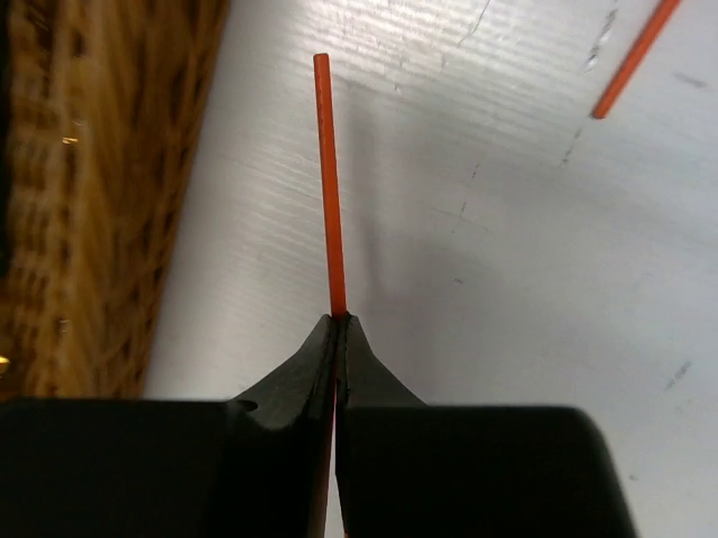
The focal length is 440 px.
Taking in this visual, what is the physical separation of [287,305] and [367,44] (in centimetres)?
10.7

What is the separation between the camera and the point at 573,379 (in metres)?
0.185

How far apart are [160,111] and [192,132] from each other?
32mm

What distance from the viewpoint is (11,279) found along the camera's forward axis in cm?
18.8

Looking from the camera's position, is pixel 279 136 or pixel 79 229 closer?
pixel 79 229

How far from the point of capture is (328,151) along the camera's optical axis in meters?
0.135

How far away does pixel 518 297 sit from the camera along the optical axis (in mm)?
175

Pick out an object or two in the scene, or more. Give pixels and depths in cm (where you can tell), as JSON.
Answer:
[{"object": "thin red chopstick", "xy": [327, 179]}, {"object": "rectangular brown woven wicker tray", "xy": [90, 202], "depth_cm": 11.6}]

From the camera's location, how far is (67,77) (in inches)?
4.01

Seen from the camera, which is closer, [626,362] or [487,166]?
[487,166]

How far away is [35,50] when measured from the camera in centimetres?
15.4

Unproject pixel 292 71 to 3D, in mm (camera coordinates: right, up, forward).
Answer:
(-24, 73, 156)

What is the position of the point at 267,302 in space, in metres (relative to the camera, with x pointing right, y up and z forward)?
(-0.040, -0.012, 0.194)

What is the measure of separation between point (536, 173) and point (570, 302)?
2.11 inches

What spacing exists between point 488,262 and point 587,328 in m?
0.049

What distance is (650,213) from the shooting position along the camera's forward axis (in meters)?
0.156

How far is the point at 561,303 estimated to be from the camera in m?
0.174

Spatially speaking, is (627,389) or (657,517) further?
(657,517)
